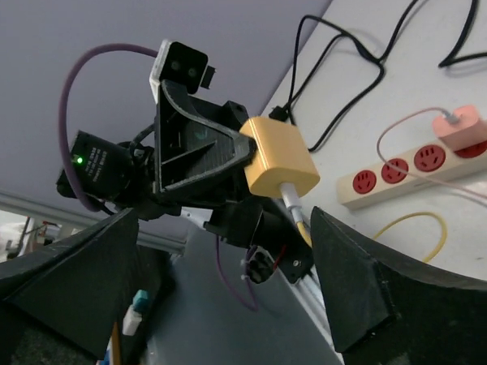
Suppose the image is mirrored so that its top and bottom trade places. Is the white power strip @ (x=406, y=169) then on the left or right side?
=> Right.
To move the white power strip @ (x=406, y=169) toward the middle of the image, do I slide it left or right?
=> Left.
If the arm jogs its gripper a bit to the left in the camera image, does that move it away from or toward the pink plug @ (x=458, y=126)?
=> Away from.
Gripper shoves the pink plug @ (x=458, y=126) sideways, camera view: which way does it go, right or left?
=> Right.
